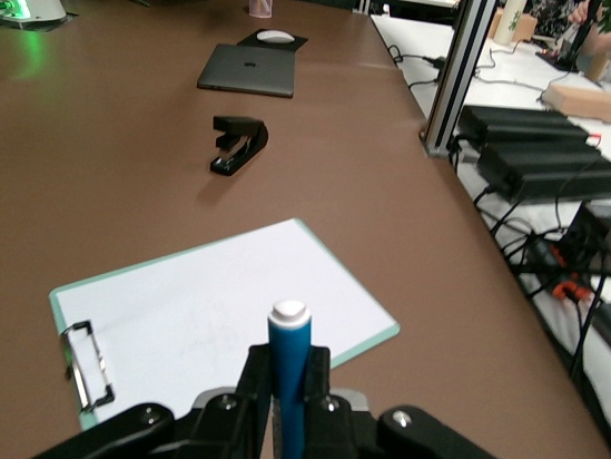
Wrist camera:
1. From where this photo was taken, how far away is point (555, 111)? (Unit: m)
0.937 m
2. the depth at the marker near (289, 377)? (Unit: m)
0.150 m
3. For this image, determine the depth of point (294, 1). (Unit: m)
1.760 m
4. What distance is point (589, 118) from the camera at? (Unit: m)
1.111 m
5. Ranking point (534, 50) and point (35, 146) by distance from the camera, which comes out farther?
point (534, 50)
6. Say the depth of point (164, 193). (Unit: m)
0.619 m
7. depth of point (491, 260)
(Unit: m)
0.587 m
